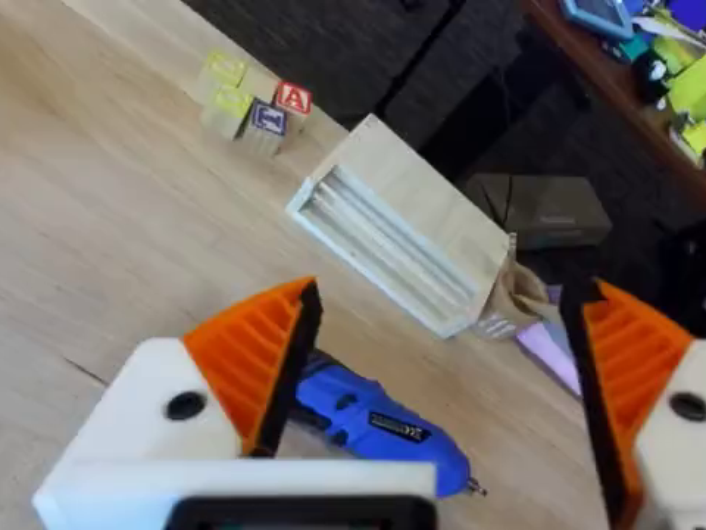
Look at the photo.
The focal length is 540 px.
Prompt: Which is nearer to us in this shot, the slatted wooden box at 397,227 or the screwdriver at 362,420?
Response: the screwdriver

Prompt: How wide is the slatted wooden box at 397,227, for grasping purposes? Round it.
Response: 12 cm

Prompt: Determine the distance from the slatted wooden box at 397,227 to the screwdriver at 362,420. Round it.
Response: 17 cm

